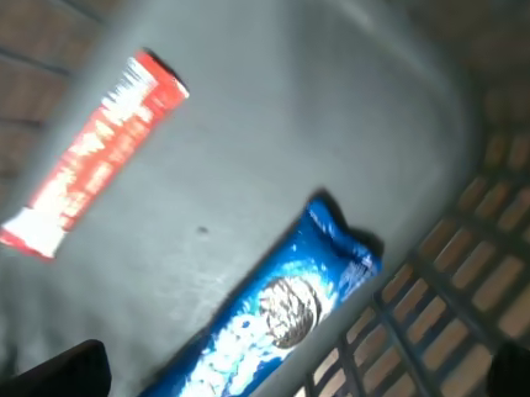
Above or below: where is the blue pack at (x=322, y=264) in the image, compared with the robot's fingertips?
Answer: above
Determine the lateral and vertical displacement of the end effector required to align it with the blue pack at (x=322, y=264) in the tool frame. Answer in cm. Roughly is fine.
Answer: right 2 cm, down 6 cm
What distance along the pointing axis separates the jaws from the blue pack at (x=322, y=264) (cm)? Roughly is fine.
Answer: approximately 14 cm
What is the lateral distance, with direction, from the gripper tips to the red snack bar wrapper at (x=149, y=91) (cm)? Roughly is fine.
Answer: left 9 cm
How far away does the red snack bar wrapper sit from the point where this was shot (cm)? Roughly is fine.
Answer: approximately 25 cm
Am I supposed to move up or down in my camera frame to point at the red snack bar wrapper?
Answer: up
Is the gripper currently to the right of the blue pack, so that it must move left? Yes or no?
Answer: no
